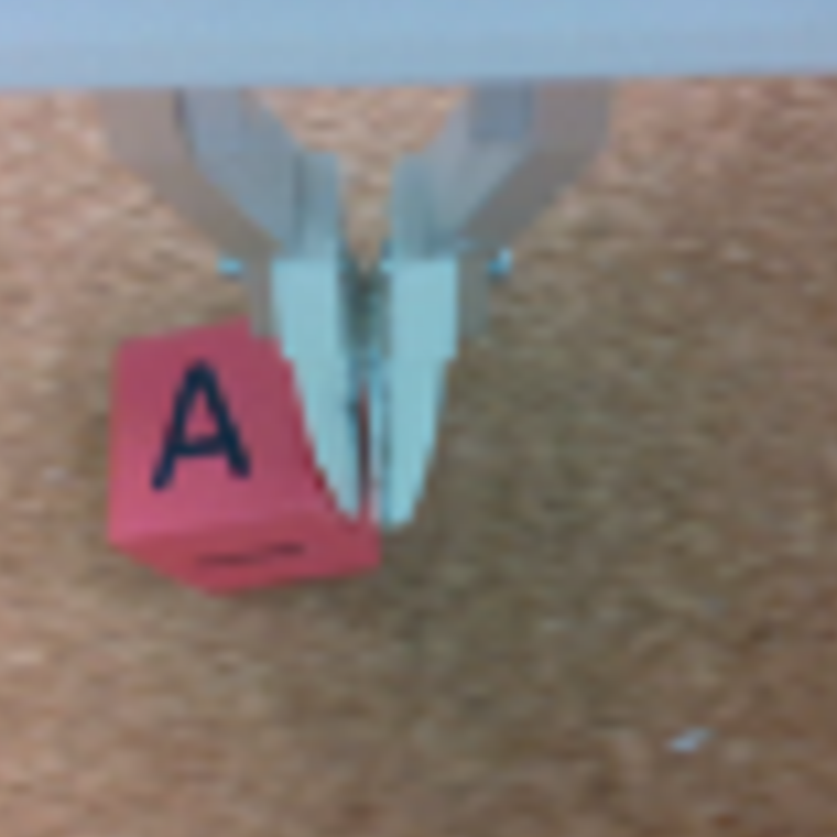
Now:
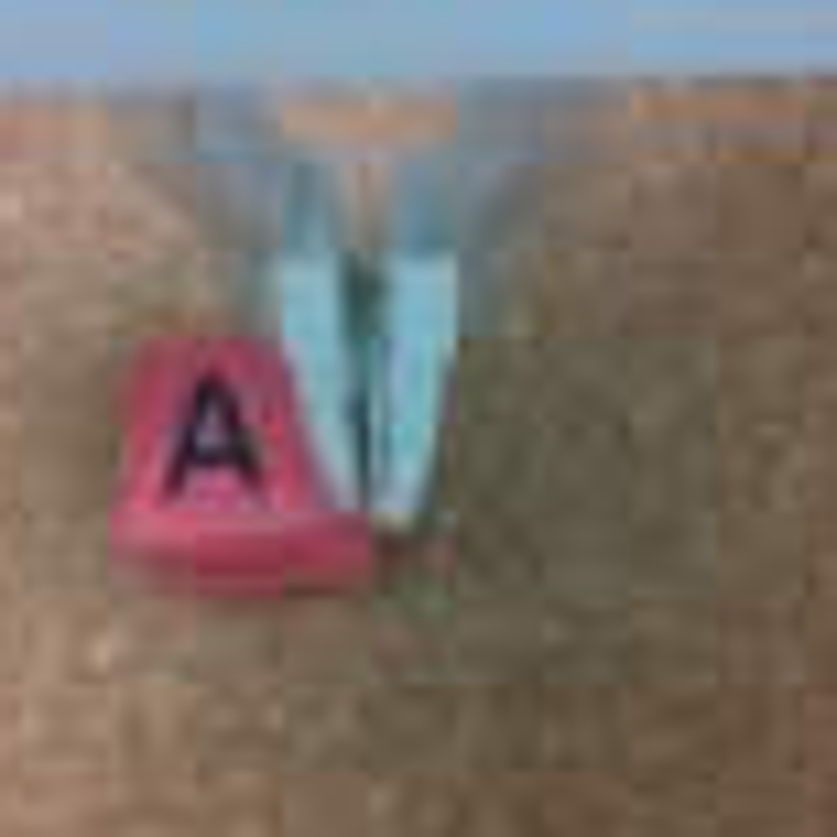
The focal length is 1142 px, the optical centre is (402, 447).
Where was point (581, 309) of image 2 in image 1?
[110, 337]
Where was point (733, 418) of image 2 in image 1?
hidden
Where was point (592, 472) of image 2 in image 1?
[89, 500]
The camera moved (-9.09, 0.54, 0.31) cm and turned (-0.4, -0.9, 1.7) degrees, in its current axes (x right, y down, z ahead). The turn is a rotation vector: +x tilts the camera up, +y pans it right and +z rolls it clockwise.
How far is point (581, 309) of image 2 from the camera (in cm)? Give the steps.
In image 1: (110, 337)
Lens distortion: small
Corrected for the turn = (110, 337) rotated by (0.4, 0.9, -1.7) degrees = (126, 338)
Disparity in x = 126 − 581 = -455 px
Pixels from centre = 126 − 402 = -276 px
Depth = (focal length × move right − pixels from centre × move ahead) ÷ disparity = (1142 × (-9.09) − (-276) × 0.31) ÷ (-455) = (-10380.78 − (-85.56)) ÷ (-455) = -10295.22 ÷ (-455) = 22.6 cm
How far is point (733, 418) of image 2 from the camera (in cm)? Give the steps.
In image 1: hidden, so can't triangulate
Depth ≈ 21.6 cm
